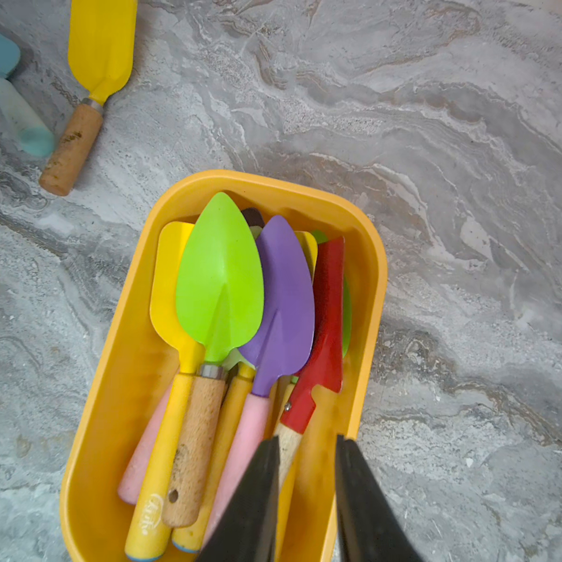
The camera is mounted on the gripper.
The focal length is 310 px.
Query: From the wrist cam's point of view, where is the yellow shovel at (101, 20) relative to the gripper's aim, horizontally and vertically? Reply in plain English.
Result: Just 8 inches left and 6 inches up.
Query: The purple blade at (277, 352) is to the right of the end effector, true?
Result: no
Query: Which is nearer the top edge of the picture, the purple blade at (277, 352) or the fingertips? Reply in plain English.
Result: The purple blade at (277, 352) is closer to the top edge than the fingertips.
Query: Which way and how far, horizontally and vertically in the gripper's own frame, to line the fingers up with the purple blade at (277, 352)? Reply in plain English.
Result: It's 1 inch left and 2 inches down in the gripper's frame.
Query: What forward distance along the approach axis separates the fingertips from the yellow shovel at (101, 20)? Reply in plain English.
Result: Roughly 12 inches.
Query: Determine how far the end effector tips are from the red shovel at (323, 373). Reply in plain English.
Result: It's 4 inches.
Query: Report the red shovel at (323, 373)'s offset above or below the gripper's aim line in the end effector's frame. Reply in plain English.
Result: The TCP, moving up or down in gripper coordinates to center on the red shovel at (323, 373), needs to go 2 inches down.
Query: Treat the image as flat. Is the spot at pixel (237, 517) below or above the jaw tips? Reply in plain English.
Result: The spot at pixel (237, 517) appears below the jaw tips in the image.
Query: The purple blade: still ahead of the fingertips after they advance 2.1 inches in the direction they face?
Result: yes
